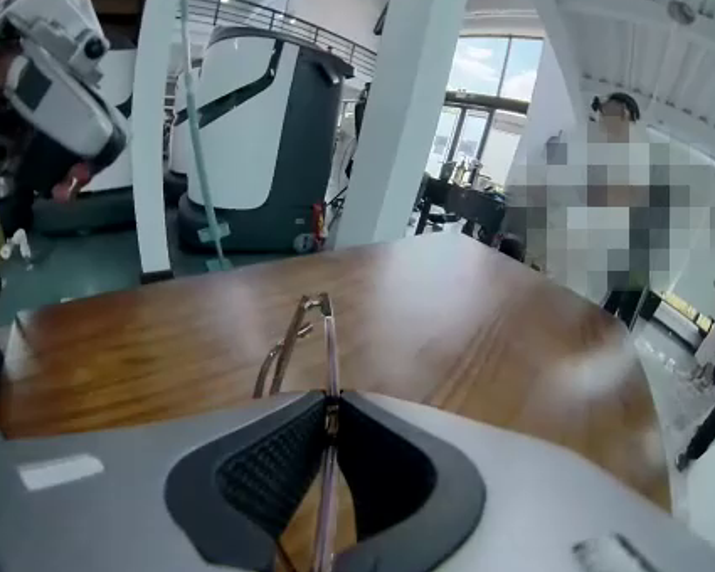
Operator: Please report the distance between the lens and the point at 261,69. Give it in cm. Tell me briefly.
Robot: Somewhere near 78.7 centimeters.
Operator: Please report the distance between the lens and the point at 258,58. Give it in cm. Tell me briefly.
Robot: Somewhere near 75.4 centimeters.
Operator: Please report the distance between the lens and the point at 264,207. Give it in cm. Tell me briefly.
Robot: Somewhere near 111.1 centimeters.
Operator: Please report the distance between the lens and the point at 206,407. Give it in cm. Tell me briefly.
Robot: Somewhere near 16.2 centimeters.
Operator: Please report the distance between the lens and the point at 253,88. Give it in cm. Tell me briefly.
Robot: Somewhere near 81.4 centimeters.
